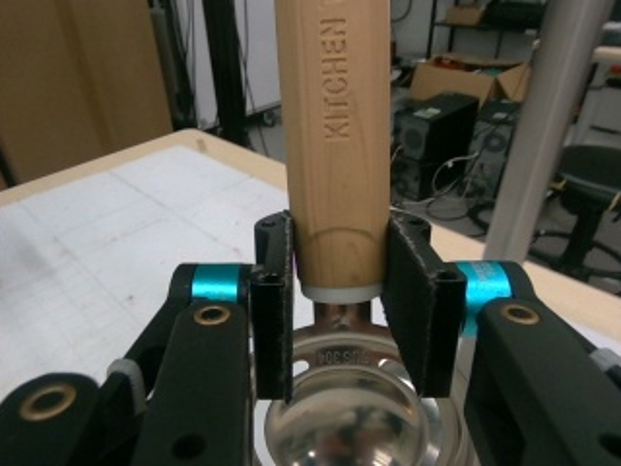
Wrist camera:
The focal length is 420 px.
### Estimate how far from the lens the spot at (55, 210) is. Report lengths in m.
about 0.542 metres

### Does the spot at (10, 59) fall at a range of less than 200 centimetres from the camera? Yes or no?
yes

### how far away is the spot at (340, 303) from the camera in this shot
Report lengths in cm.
about 10.9 centimetres

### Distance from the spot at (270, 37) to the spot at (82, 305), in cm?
about 230.6 centimetres

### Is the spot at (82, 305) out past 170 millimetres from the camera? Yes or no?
yes

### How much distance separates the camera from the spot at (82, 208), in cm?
about 54.7 centimetres

